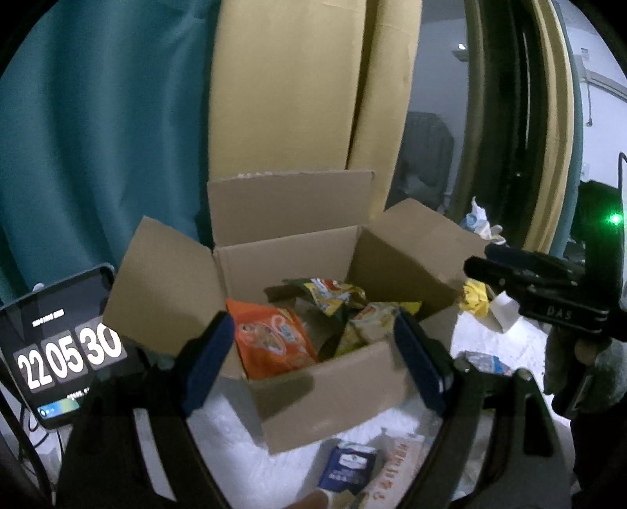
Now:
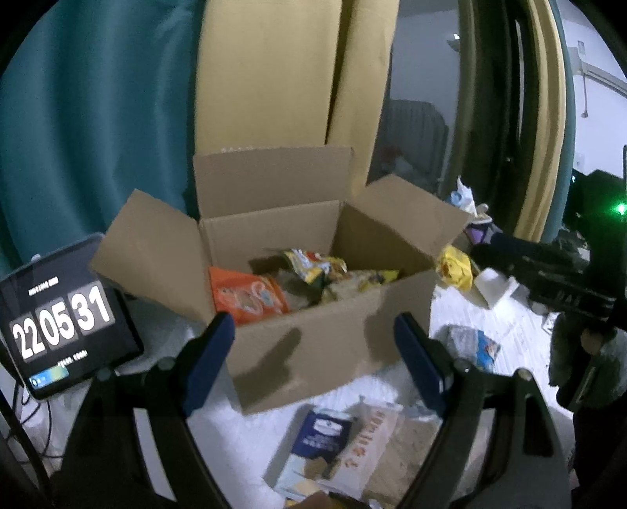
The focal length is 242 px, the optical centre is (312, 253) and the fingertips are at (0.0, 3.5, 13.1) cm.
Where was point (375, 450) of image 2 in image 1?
[400, 482]
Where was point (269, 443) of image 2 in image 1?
[294, 477]
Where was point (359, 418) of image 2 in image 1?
[382, 451]
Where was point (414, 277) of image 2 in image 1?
[439, 314]
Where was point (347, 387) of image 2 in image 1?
[370, 421]
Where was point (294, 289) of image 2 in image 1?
[313, 320]
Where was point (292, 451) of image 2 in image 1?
[318, 485]
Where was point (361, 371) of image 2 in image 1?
[383, 406]
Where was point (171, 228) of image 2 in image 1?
[184, 259]
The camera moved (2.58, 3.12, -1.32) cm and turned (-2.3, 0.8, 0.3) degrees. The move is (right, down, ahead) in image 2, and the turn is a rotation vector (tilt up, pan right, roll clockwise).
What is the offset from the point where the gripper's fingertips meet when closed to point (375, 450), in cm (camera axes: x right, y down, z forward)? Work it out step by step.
Match in image 1: (400, 482)
Lens distortion: too large to triangulate
Depth ~ 15.9 cm
Right of the camera ~ 5.7 cm
Down from the camera ~ 17.8 cm
Offset = (right, down, depth) - fingertips = (5.7, 17.8, 15.9) - (0.0, 3.5, 13.1) = (5.7, 14.3, 2.8) cm
Between the fingers? no
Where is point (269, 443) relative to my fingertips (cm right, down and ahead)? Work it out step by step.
Match in image 1: (294, 477)
Lens distortion: too large to triangulate
Depth ~ 19.8 cm
Right of the camera ~ -4.6 cm
Down from the camera ~ 20.4 cm
Offset = (right, down, depth) - fingertips = (-4.6, 20.4, 19.8) - (0.0, 3.5, 13.1) = (-4.6, 16.9, 6.7) cm
Between the fingers? no
